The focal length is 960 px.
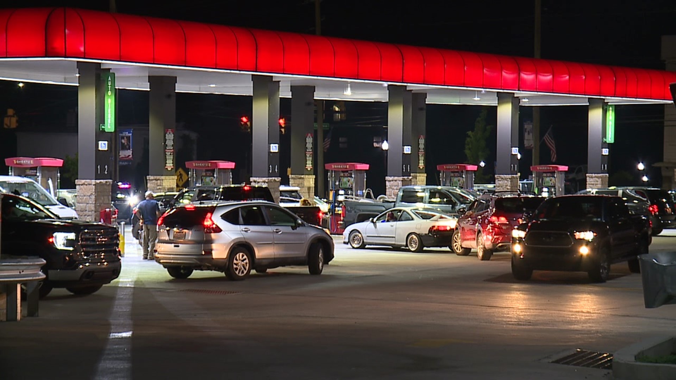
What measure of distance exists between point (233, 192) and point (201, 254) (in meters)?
9.68

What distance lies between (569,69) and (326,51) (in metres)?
14.1

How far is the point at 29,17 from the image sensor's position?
1118 inches

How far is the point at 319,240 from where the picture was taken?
21750 mm

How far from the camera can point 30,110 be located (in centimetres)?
7338

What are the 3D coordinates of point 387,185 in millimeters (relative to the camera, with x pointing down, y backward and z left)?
(-177, -41875, -2172)

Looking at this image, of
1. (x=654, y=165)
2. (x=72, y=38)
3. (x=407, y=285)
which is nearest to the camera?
(x=407, y=285)

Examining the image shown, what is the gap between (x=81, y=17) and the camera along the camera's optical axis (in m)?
28.5

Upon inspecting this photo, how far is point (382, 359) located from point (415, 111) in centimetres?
3624

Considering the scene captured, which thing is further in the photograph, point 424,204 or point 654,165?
point 654,165

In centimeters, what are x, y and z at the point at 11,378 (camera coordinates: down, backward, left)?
(181, -922, 313)

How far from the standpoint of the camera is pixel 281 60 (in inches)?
1363

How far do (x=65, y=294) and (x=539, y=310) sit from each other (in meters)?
8.46

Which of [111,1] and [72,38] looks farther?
[111,1]

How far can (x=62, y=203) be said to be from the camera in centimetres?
3344

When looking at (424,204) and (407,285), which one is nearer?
(407,285)

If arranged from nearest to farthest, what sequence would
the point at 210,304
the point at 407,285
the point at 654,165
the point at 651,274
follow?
the point at 651,274 < the point at 210,304 < the point at 407,285 < the point at 654,165

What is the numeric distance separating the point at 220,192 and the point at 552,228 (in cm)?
1251

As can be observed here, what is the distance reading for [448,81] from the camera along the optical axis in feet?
132

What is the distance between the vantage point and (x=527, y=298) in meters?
16.7

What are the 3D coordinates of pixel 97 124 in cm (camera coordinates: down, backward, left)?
(-206, -3017, 755)

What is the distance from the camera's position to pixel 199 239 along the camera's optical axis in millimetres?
19562

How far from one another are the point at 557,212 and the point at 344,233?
36.3ft
